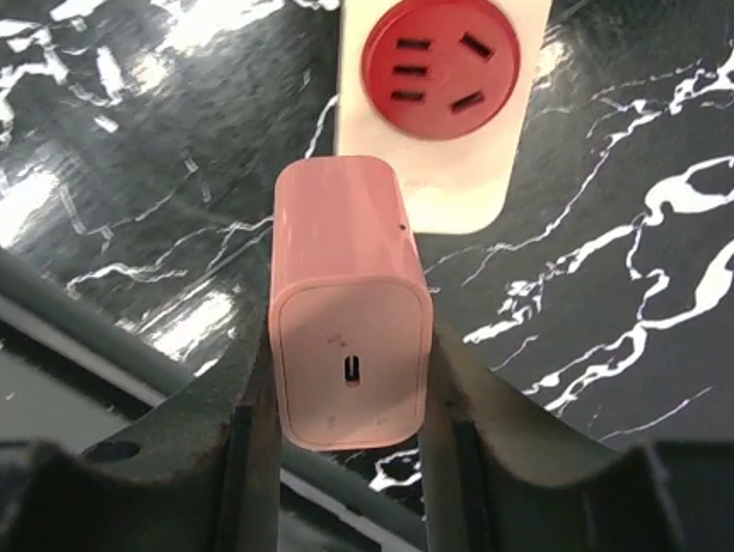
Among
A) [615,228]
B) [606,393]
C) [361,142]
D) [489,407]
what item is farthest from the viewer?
[606,393]

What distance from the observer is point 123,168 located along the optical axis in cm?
20.2

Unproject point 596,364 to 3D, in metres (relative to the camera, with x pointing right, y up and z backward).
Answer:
(0.091, -0.035, -0.268)

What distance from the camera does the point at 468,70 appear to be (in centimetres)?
15.2

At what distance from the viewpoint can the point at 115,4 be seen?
170 millimetres

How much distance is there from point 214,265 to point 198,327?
31 millimetres

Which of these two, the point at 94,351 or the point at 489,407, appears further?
the point at 94,351

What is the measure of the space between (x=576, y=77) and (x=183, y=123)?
114 mm

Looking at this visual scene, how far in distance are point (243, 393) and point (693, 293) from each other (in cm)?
19.9

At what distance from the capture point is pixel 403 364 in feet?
0.397

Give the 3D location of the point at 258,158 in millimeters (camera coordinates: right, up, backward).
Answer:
(-33, 36, -201)

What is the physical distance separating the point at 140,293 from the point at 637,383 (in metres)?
0.198

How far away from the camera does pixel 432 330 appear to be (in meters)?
0.123

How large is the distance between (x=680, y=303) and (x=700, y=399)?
0.062 m

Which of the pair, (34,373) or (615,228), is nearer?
(615,228)

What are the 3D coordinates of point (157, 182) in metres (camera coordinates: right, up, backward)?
(-0.065, 0.029, -0.206)

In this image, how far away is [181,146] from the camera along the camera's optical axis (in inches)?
7.79

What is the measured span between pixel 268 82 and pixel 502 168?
6.9 centimetres

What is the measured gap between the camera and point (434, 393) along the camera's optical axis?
0.118 m

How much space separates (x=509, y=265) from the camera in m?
0.232

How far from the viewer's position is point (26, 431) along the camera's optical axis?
0.925 feet

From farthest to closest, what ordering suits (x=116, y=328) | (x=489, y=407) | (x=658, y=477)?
(x=116, y=328) → (x=489, y=407) → (x=658, y=477)
